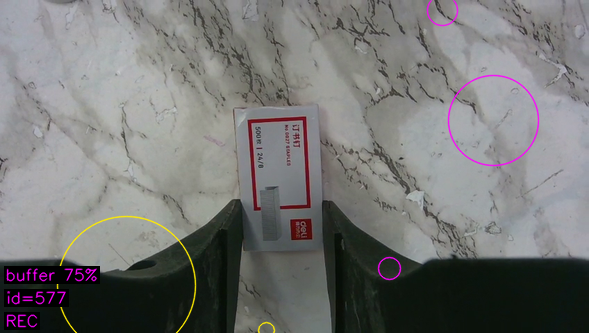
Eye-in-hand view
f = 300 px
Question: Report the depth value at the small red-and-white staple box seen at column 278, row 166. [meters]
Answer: 0.146

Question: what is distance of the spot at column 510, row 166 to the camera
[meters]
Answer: 0.149

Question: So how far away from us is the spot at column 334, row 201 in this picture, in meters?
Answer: 0.153

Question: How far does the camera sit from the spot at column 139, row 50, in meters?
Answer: 0.146

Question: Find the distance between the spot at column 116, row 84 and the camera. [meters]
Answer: 0.148

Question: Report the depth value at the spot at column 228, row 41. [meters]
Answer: 0.145

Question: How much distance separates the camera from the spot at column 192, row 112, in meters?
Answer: 0.149

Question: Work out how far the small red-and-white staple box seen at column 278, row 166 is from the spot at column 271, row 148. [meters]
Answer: 0.010

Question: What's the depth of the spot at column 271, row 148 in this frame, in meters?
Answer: 0.145

